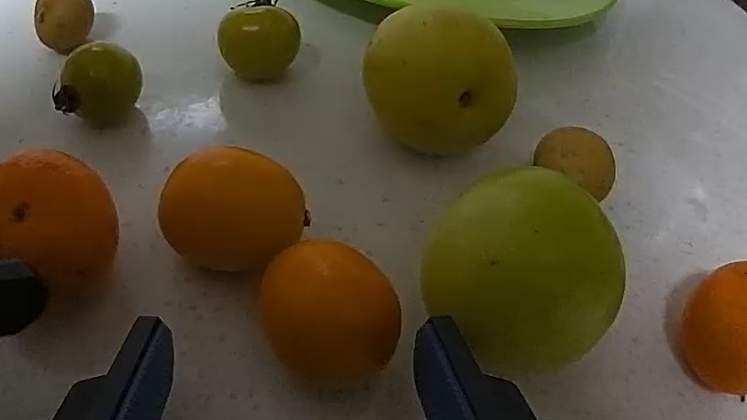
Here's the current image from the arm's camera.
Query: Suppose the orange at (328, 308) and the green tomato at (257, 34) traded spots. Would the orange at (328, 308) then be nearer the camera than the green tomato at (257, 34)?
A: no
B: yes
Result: A
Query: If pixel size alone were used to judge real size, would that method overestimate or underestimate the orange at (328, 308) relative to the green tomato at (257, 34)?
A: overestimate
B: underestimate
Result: A
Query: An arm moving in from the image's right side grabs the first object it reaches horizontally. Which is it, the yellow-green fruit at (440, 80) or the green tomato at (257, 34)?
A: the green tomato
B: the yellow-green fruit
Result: B
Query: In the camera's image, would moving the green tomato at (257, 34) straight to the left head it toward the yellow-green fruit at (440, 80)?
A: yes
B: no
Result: B
